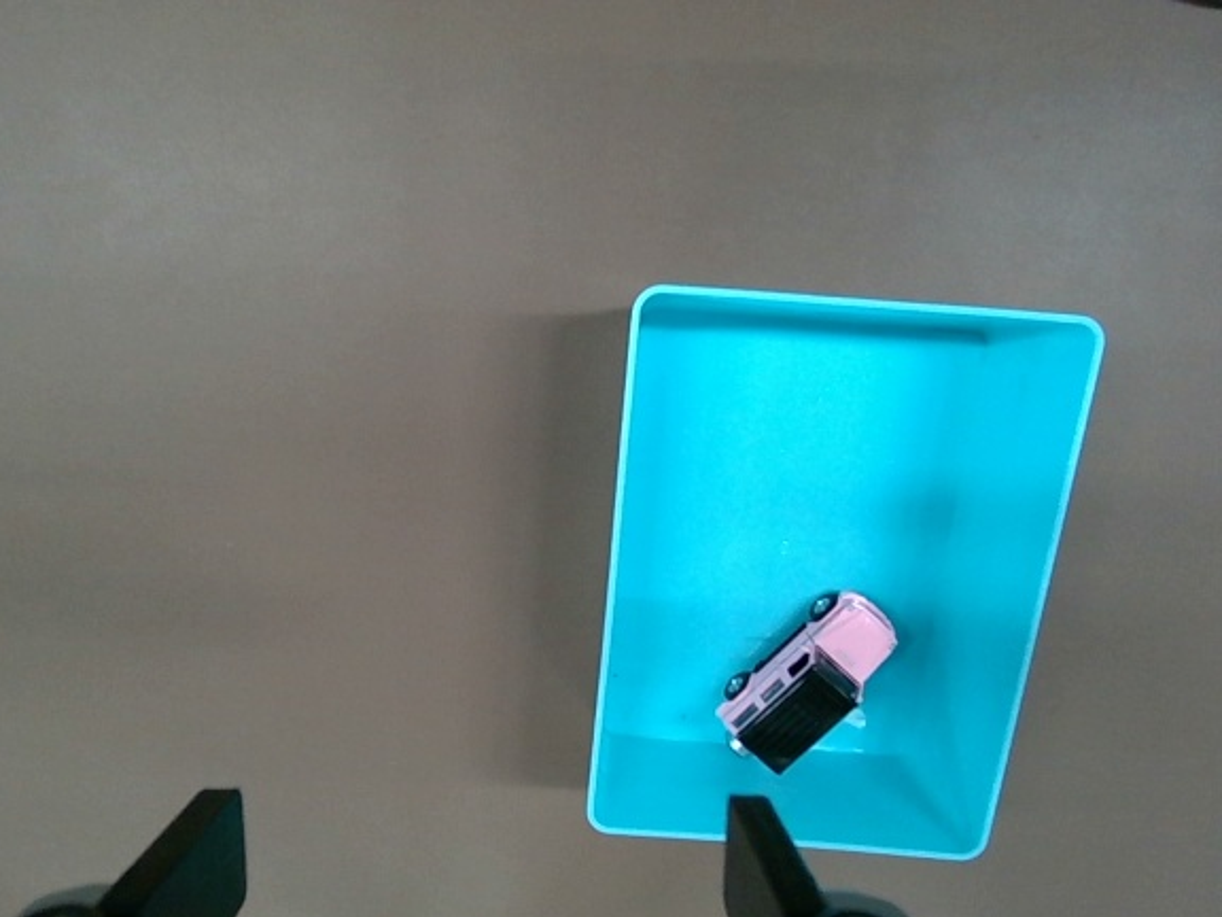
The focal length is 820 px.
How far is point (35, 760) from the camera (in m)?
0.604
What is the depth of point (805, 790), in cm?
53.0
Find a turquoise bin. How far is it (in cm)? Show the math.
Pixel: (819, 444)
Opposite edges: (612, 553), (1045, 592)
Apparent size = sqrt((1045 - 612)^2 + (592 - 553)^2) = 435 px
True size: about 25.1 cm
Distance from the camera = focal length * true size / apparent size = 820 * 25.1 / 435 = 47.3 cm
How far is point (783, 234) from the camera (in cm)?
49.9
